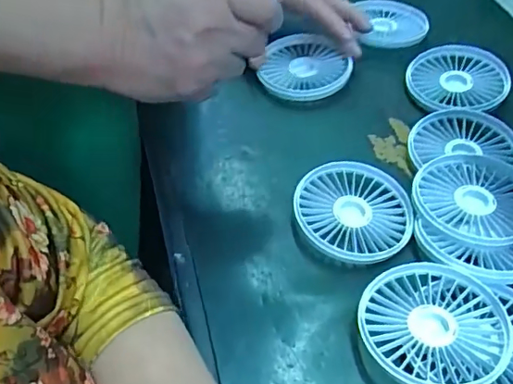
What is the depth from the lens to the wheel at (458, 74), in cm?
49.0
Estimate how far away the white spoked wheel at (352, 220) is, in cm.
39.9
